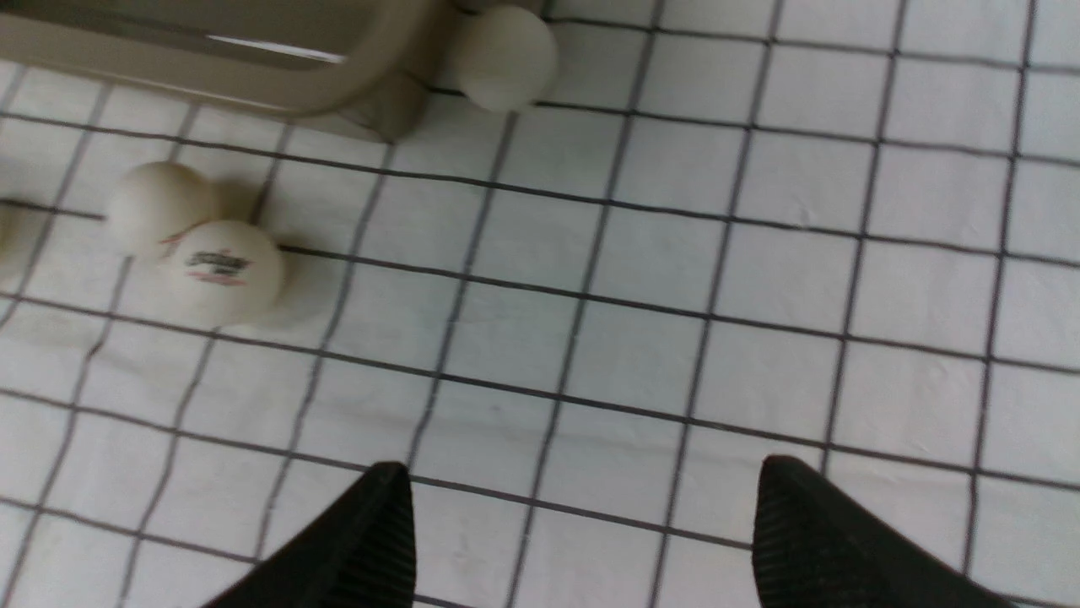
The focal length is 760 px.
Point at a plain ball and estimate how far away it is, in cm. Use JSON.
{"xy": [163, 201], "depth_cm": 31.4}
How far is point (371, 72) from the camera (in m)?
0.250
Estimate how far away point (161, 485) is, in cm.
30.4
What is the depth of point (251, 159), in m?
0.344
